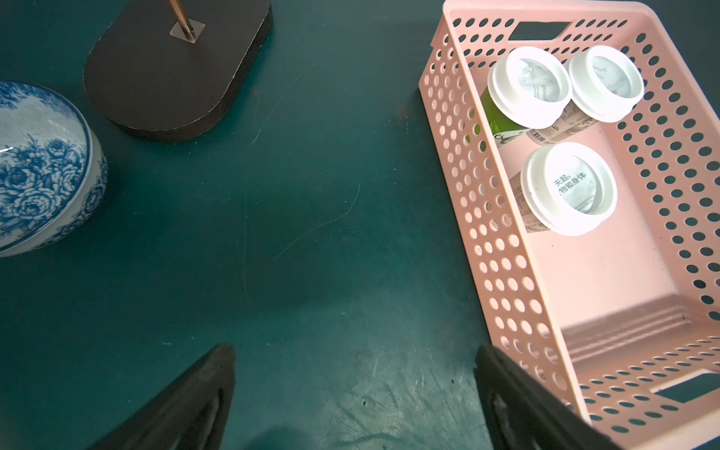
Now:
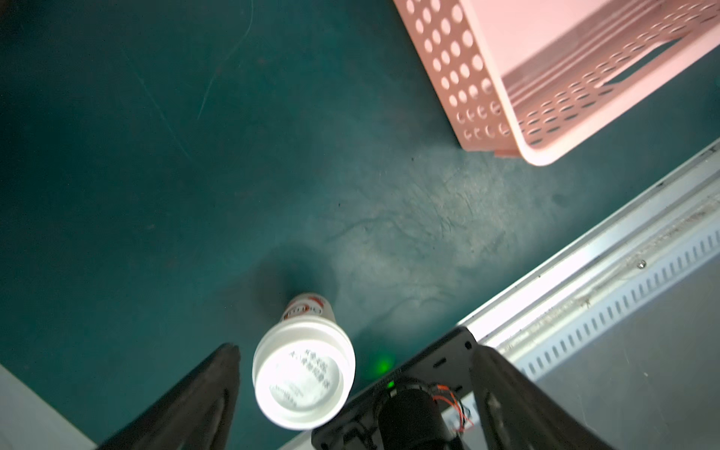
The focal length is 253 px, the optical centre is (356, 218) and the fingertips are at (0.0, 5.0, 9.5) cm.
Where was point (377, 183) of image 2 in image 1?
[410, 393]
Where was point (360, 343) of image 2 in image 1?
out of view
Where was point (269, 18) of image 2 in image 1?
[363, 213]
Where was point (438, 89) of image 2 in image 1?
[486, 308]
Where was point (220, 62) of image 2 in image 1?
[312, 227]
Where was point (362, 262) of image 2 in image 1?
out of view
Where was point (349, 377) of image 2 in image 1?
out of view
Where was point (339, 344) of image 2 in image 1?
out of view
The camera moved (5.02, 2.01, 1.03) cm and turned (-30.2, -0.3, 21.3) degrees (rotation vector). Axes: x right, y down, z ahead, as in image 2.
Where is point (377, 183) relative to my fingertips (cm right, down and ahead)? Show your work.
Match in image 1: (410, 393)
Lens distortion: small
Corrected for the turn = (410, 393) rotated by (30.2, 0.3, -21.3) degrees = (431, 215)
Parallax in x = 431 − 377 = 54 px
Pixels from centre = 431 − 356 = 75 px
Depth = (focal length × move right − pixels from centre × move ahead) ÷ parallax = (253 × 5.02 − 75 × 1.03) ÷ 54 = (1270.06 − 77.25) ÷ 54 = 1192.81 ÷ 54 = 22.1 cm
Right of the camera ≈ 1.8 cm
Down from the camera ≈ -2.8 cm
Offset = (right, down, depth) − fingertips = (1.8, -2.8, 22.1) − (0.0, 5.0, 9.5) = (1.8, -7.8, 12.6) cm
Between the fingers? no
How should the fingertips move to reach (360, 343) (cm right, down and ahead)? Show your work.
Match in image 1: out of view, so can't triangulate
Estimated depth ≈ 25.3 cm
Right of the camera ≈ 0.4 cm
Down from the camera ≈ 11.7 cm
Offset = (right, down, depth) − fingertips = (0.4, 11.7, 25.3) − (0.0, 5.0, 9.5) = (0.4, 6.7, 15.8) cm
Between the fingers? no
